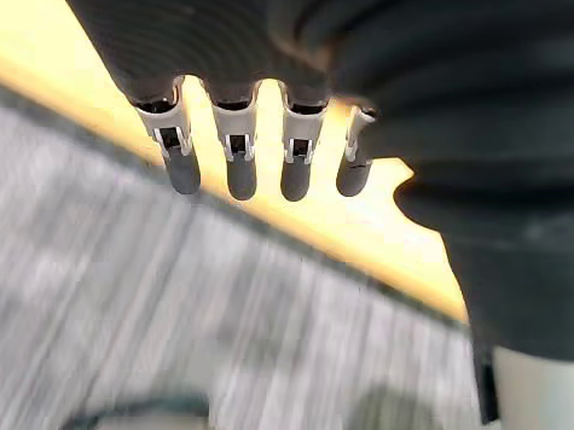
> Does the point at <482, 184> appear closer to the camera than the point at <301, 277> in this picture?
Yes
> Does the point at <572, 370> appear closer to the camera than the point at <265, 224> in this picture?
Yes
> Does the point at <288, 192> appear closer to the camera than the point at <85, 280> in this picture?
Yes
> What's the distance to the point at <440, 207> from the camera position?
2.8 inches
